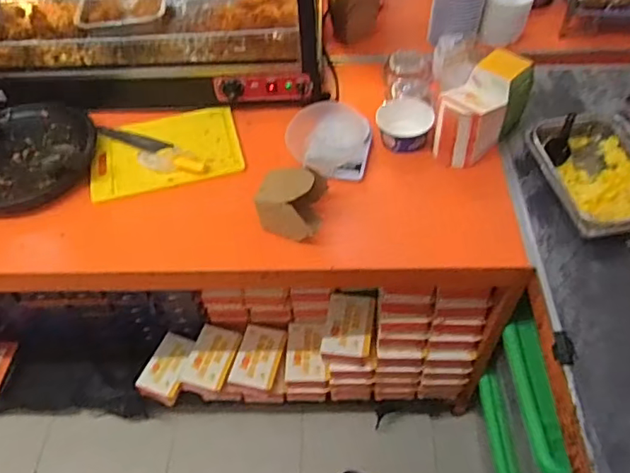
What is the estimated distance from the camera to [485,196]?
115.8 cm

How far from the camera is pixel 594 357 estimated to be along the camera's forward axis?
89.2 centimetres

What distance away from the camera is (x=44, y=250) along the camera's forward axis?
3.780 feet

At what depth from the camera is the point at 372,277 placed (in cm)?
135.1

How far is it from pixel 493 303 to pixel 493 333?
3.93 inches

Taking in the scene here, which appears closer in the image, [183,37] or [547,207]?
[547,207]

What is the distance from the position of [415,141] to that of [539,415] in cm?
64.0

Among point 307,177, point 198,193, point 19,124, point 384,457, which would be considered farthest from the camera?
point 384,457

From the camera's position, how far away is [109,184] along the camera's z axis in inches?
47.63

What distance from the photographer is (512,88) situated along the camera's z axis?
1.161 meters

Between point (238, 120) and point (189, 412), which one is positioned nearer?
point (238, 120)

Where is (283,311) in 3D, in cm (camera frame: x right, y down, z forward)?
(-8.8, 21.2, 151.1)

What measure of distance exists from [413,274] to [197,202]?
53.9 centimetres

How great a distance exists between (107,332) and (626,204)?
1.364 metres

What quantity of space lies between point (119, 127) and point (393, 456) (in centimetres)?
122.1

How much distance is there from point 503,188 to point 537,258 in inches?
7.19

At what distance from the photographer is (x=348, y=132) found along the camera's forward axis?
1.173 m

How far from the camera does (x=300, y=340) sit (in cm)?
149.8

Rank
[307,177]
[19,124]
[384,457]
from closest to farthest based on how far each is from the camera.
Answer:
[307,177] → [19,124] → [384,457]

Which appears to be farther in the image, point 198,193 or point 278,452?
point 278,452

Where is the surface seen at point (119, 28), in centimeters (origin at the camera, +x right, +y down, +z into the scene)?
(-47.6, -50.6, 129.7)

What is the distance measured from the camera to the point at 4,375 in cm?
158.7

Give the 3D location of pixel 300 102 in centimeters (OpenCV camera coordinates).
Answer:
(-3.5, -33.2, 132.0)
